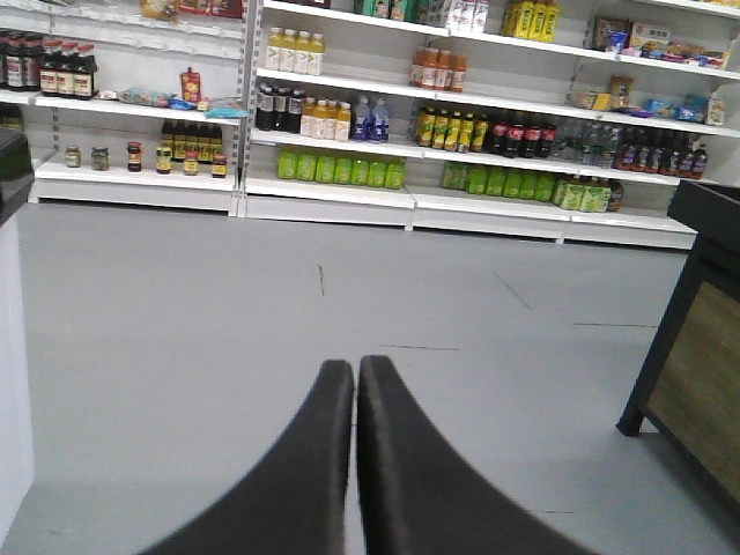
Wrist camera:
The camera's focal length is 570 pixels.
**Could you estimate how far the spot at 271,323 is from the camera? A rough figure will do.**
198 cm

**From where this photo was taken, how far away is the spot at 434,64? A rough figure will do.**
296 cm

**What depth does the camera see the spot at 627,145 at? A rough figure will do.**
325 cm

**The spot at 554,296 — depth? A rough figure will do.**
254 cm

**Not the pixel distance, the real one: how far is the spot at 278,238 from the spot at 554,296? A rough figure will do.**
128 cm

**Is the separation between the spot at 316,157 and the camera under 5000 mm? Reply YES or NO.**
YES

